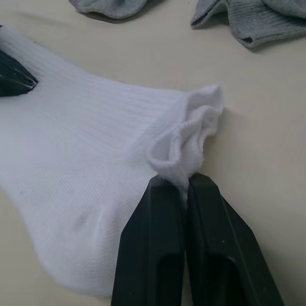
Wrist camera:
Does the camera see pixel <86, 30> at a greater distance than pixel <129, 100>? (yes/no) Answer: yes
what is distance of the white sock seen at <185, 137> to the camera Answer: around 9.6 cm
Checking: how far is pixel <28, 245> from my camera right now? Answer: around 9.6 cm
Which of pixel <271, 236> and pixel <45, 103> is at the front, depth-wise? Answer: pixel <271, 236>
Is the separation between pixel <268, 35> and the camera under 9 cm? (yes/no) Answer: no
